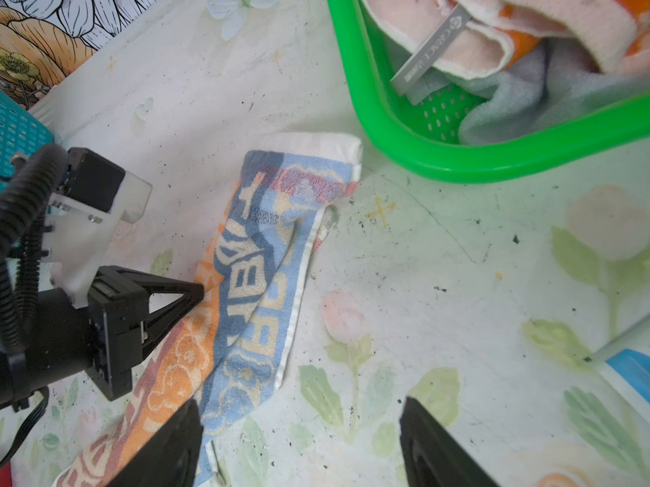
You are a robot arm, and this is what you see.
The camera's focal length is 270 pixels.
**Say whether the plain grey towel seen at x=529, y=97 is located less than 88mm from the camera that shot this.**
no

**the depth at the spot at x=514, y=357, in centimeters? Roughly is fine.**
19cm from the camera.

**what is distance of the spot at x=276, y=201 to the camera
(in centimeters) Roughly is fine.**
Its depth is about 24cm.

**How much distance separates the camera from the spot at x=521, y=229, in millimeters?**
The depth is 207mm.

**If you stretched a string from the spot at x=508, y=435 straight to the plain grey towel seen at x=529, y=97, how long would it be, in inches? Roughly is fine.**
About 8in.

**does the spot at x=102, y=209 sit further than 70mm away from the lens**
yes

